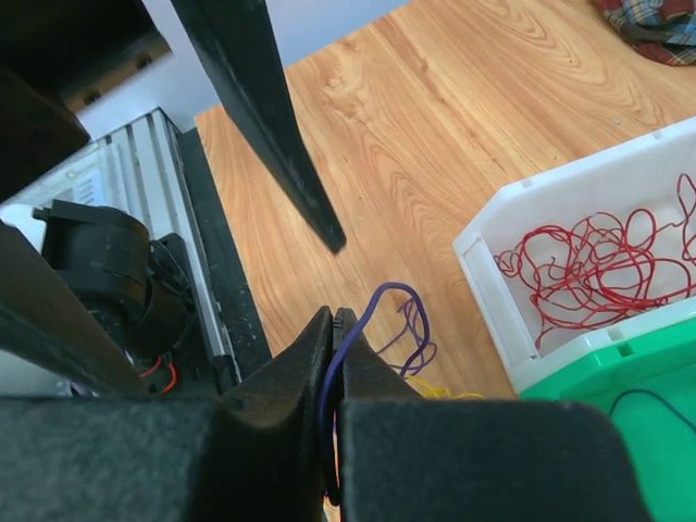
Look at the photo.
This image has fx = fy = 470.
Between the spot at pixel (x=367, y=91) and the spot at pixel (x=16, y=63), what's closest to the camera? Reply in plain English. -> Out of the spot at pixel (x=367, y=91) and the spot at pixel (x=16, y=63), closest to the camera is the spot at pixel (x=16, y=63).
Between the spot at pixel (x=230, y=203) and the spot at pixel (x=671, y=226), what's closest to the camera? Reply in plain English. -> Out of the spot at pixel (x=230, y=203) and the spot at pixel (x=671, y=226), closest to the camera is the spot at pixel (x=671, y=226).
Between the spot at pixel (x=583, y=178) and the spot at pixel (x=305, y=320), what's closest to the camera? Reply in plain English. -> Out of the spot at pixel (x=583, y=178) and the spot at pixel (x=305, y=320), closest to the camera is the spot at pixel (x=583, y=178).
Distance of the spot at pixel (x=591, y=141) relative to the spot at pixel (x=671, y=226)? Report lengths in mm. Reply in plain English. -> The estimated distance from the spot at pixel (x=591, y=141) to the spot at pixel (x=671, y=226) is 105 mm.
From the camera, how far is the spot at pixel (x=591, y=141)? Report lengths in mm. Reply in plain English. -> The scene depth at the spot at pixel (x=591, y=141) is 399 mm.
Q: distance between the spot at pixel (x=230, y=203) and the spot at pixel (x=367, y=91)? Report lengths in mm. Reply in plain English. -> Taking depth into account, the spot at pixel (x=230, y=203) and the spot at pixel (x=367, y=91) are 190 mm apart.
